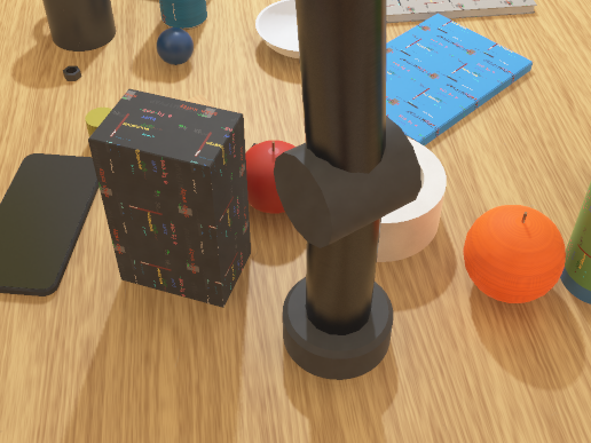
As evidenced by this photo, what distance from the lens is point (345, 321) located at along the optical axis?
22.19 inches

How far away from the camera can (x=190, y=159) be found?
20.89 inches

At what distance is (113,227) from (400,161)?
24.3cm

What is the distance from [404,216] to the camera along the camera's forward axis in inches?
25.19

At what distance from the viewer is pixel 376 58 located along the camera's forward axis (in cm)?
42.3

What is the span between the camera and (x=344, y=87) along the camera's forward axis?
0.42 meters

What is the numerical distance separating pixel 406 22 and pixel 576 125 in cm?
24.5

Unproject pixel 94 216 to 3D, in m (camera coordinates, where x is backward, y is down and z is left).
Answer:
(-0.706, -0.004, 0.177)

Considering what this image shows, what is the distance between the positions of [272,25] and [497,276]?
43.7cm

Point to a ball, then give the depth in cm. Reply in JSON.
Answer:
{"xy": [174, 46], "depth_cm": 83.3}

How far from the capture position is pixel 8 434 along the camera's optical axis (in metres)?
0.56

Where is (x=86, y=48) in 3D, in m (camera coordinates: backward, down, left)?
(-0.878, -0.192, 0.231)

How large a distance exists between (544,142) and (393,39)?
0.21m

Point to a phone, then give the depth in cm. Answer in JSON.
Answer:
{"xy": [34, 227], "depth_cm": 68.6}

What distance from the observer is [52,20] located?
33.85 inches

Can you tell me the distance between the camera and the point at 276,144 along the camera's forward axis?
2.240 ft
